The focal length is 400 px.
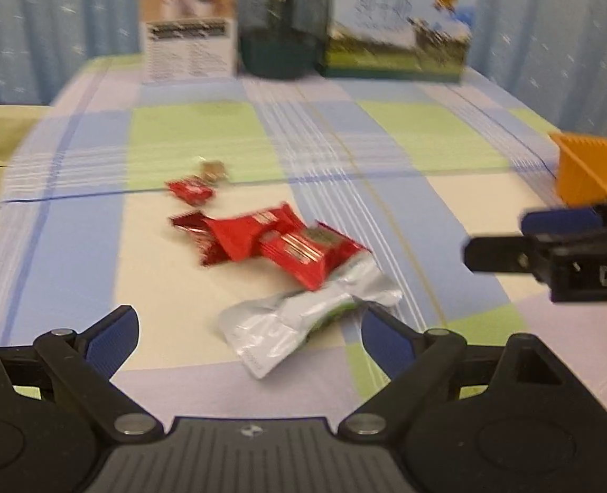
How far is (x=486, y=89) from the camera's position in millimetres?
661

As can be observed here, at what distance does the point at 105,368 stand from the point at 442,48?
0.68 m

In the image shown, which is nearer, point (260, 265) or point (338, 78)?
point (260, 265)

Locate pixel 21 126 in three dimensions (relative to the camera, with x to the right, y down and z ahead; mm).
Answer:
(-721, -303, 794)

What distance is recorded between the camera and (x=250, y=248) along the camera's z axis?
0.27 meters

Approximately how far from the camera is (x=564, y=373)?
0.237 feet

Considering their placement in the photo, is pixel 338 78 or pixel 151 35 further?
pixel 338 78

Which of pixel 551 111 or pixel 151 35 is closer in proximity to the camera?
pixel 151 35

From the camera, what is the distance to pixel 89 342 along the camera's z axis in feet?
0.30

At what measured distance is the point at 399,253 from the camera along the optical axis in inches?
12.27

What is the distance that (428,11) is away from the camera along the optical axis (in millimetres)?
536

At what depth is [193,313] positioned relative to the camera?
0.25m

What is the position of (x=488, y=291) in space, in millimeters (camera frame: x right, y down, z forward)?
(149, 38, 291)

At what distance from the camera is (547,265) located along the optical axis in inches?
5.51

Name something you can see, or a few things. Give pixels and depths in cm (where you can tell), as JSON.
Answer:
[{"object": "brown sweet", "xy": [215, 170], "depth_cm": 34.6}, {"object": "silver-and-green packet", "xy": [304, 320], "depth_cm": 22.6}, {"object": "orange bin", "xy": [599, 172]}, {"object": "small red sweet", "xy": [190, 191], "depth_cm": 31.1}]

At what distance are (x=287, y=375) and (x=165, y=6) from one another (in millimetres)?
474

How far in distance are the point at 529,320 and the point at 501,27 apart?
0.77 metres

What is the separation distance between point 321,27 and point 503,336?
0.49 meters
